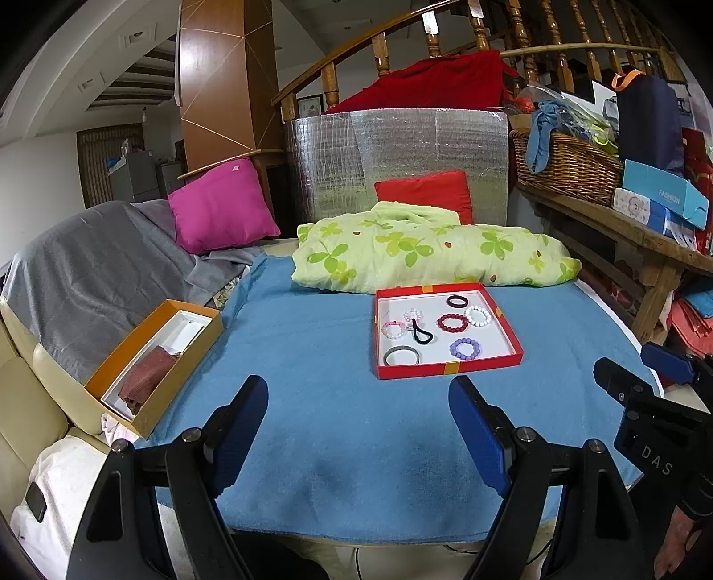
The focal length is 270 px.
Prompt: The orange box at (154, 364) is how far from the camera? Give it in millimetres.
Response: About 465mm from the camera.

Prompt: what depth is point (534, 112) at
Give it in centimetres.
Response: Roughly 60.4cm from the viewpoint.

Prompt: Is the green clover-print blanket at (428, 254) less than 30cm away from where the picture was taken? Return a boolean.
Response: false

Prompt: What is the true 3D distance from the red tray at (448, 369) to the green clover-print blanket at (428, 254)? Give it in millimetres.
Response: ~323mm

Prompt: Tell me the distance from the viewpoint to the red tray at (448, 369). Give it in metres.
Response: I'd say 0.433m.

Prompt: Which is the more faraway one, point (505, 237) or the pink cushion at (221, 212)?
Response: The pink cushion at (221, 212) is farther.

